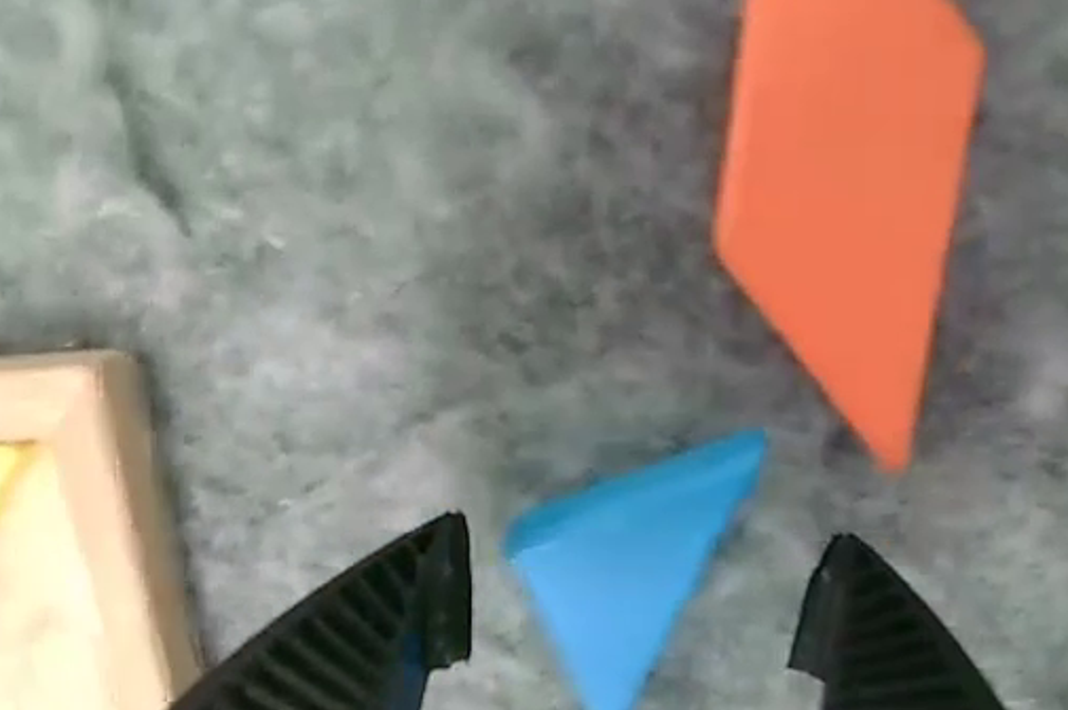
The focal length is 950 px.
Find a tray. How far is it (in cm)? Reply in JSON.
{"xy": [132, 495], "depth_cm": 13.2}
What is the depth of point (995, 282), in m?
0.11
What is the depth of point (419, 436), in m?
0.13
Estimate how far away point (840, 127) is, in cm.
10.5
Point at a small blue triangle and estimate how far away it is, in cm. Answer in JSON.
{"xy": [635, 573], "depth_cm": 12.4}
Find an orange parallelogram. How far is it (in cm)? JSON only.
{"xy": [842, 157], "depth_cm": 10.6}
